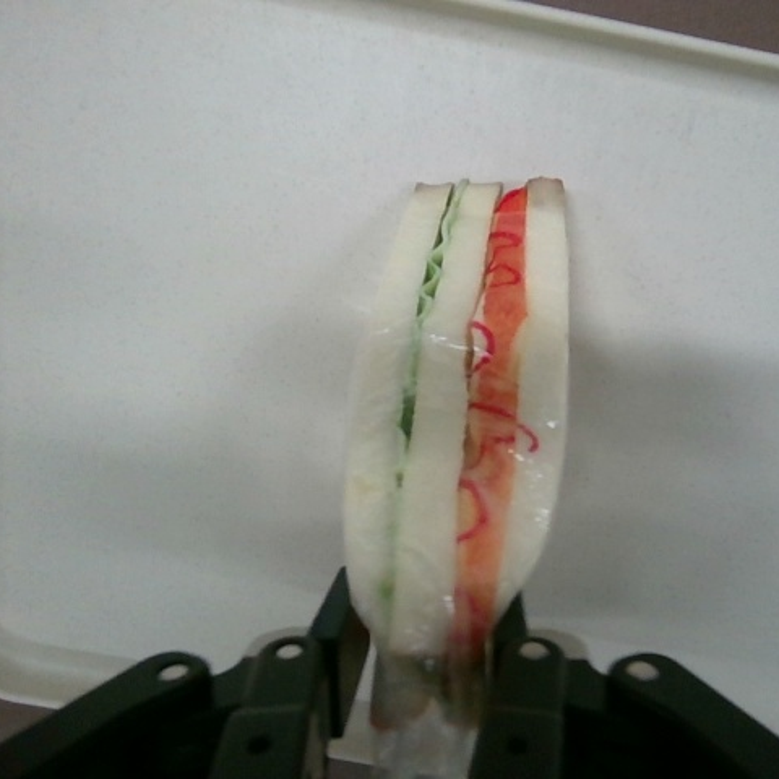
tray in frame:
true
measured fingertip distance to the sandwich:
6 cm
